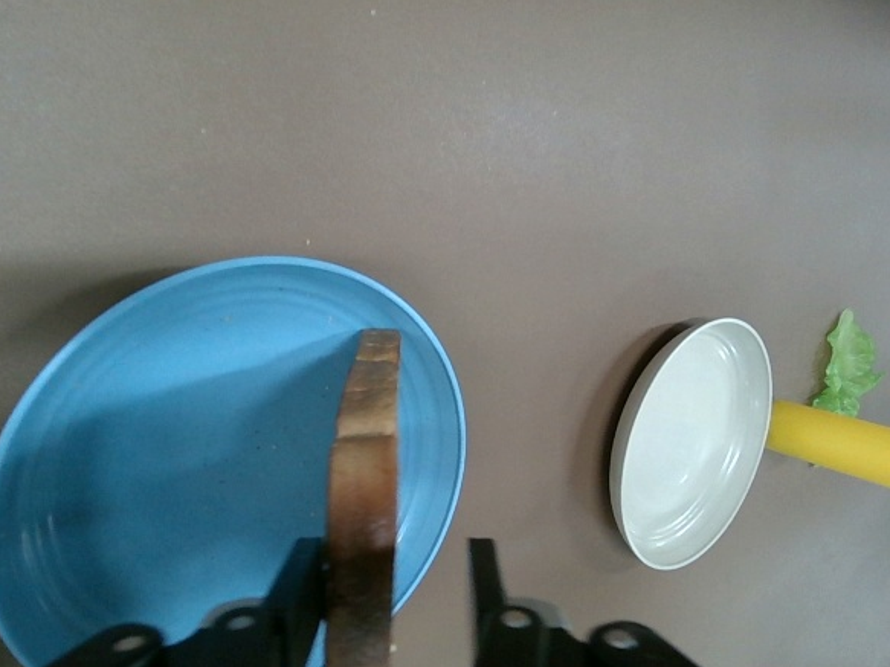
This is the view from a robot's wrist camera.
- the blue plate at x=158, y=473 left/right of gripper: left
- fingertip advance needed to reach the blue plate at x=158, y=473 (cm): 7.2
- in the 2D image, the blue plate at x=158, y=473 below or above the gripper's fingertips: above
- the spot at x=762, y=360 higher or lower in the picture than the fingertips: higher
